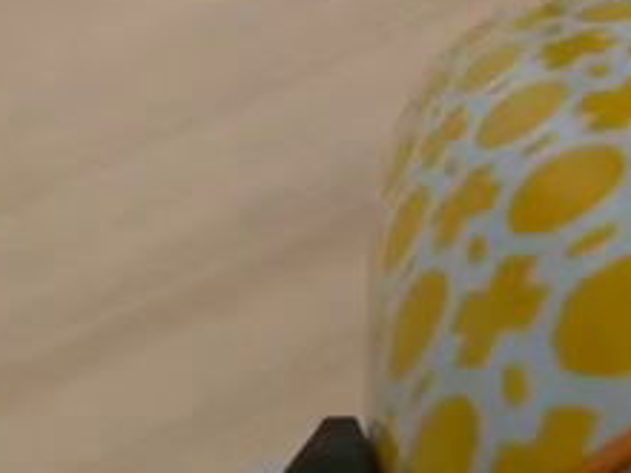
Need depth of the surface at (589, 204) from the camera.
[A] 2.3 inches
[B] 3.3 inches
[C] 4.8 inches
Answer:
[B] 3.3 inches
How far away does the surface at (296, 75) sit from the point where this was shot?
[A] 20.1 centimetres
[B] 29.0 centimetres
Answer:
[B] 29.0 centimetres
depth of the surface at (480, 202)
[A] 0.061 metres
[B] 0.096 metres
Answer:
[B] 0.096 metres
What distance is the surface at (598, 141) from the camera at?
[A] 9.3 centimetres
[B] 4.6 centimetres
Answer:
[A] 9.3 centimetres
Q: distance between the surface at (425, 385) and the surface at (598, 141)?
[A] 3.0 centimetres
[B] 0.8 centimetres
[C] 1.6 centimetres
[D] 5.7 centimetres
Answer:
[A] 3.0 centimetres
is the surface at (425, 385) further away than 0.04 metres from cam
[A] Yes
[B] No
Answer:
[A] Yes
